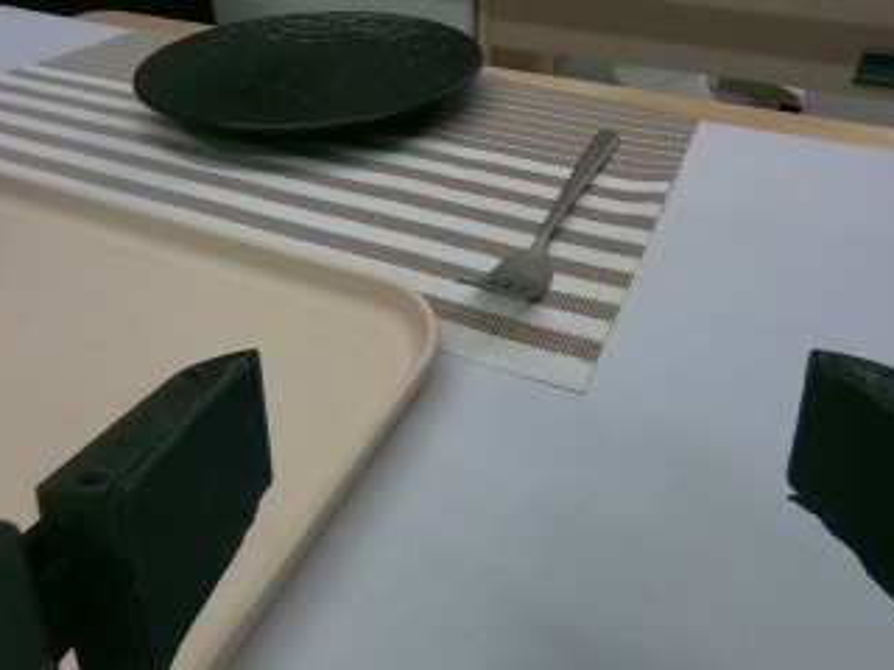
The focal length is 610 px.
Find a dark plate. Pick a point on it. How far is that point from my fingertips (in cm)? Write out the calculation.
Where the fingertips would meet: pixel (521, 369), depth ≈ 11.2 cm
Dark plate: pixel (325, 71), depth ≈ 39.6 cm
Forward = object depth - fingertip depth = 39.6 - 11.2 = 28.4 cm
Right of the fingertips ≈ -10.6 cm
Down from the fingertips ≈ -17.9 cm
Straight-line distance = √(forward² + right² + down²) = √(28.4² + (-10.6)² + (-17.9)²) = 35.2 cm
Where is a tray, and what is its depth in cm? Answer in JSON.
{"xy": [90, 294], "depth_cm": 23.0}
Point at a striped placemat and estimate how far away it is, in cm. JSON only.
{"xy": [412, 202], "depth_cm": 28.6}
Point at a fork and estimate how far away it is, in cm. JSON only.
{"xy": [518, 280], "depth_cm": 23.9}
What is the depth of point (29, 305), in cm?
22.5
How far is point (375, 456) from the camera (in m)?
0.18
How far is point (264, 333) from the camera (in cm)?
21.5
